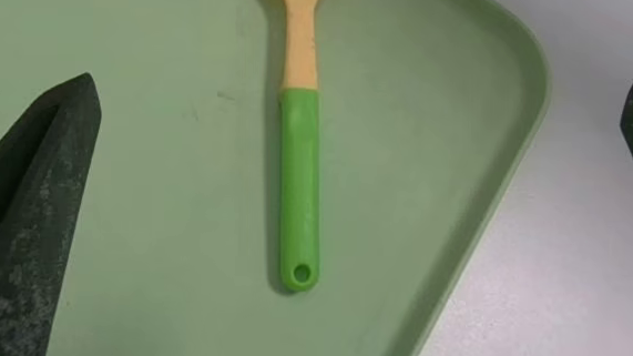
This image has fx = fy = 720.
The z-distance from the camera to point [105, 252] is 10.0 inches.
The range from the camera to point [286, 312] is 10.5 inches.
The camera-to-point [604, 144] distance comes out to 12.8 inches.
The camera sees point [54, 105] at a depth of 4.3 inches.
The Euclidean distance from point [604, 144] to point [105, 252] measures 8.7 inches.
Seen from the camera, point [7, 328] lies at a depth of 3.3 inches.
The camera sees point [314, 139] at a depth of 10.8 inches.
